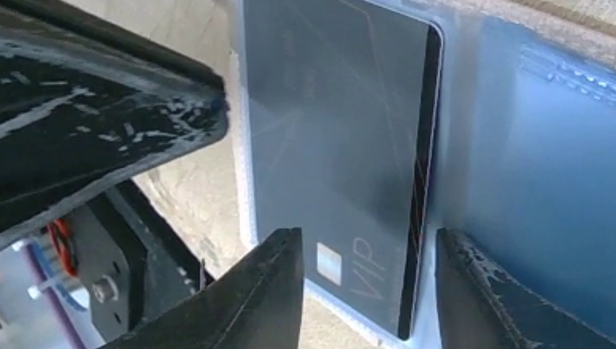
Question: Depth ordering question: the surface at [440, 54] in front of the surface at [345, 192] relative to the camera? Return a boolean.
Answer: true

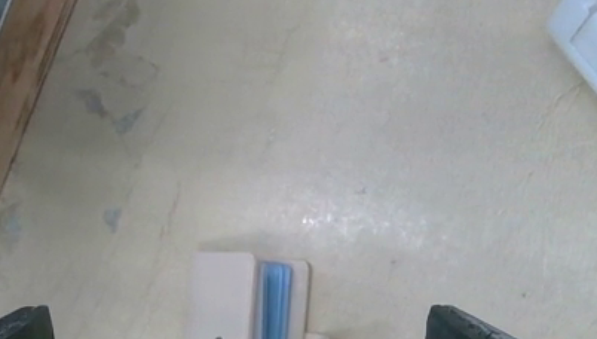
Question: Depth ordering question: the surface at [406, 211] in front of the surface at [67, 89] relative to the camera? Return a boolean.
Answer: true

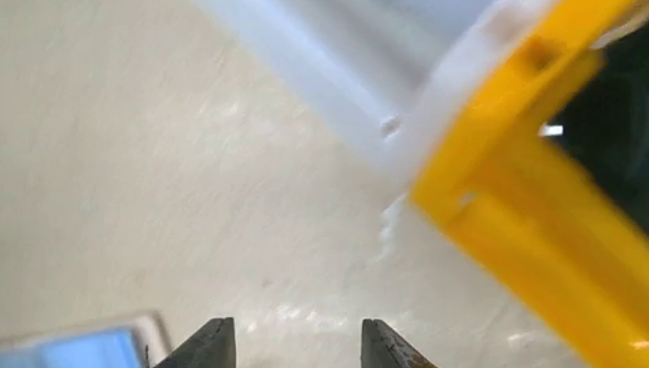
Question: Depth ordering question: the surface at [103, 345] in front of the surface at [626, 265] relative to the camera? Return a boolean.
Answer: false

